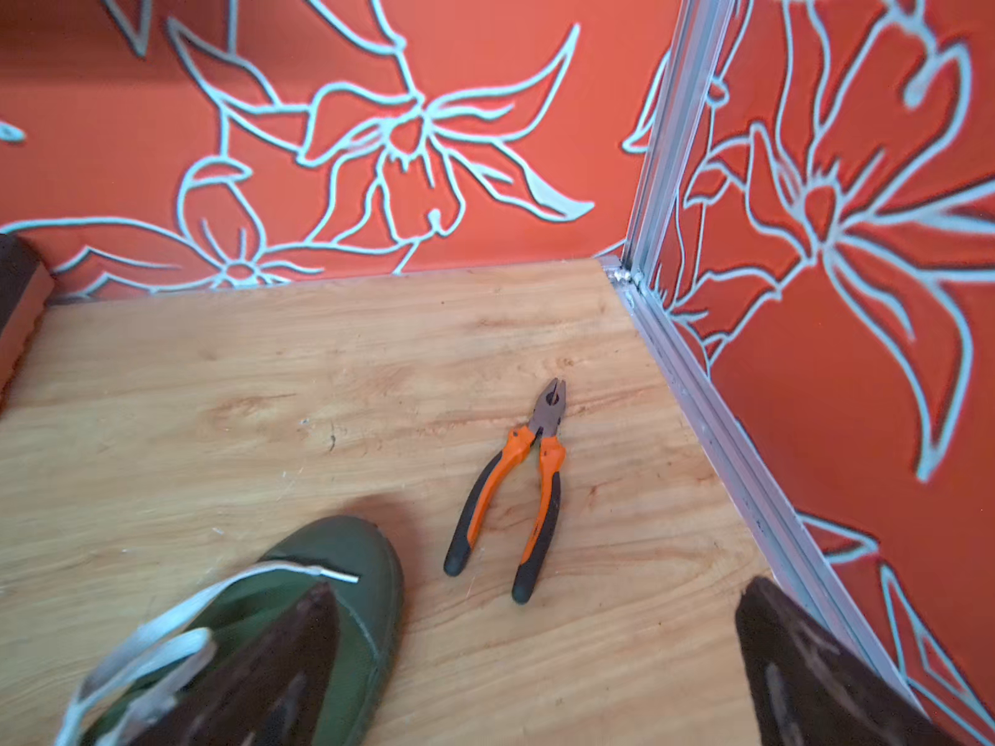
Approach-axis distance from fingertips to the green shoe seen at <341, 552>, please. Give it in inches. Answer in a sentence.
Ignoring sideways offset, the green shoe seen at <341, 552> is ahead of the fingertips along the gripper's pointing direction by 3.9 inches.

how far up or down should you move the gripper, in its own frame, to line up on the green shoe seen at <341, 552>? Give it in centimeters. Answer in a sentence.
For the arm to point straight at the green shoe seen at <341, 552>, its up/down shift in the gripper frame is 10.3 centimeters down.

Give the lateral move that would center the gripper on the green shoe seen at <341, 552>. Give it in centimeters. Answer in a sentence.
Seen from the wrist camera, the green shoe seen at <341, 552> is offset from the fingertips by 11.3 centimeters left.

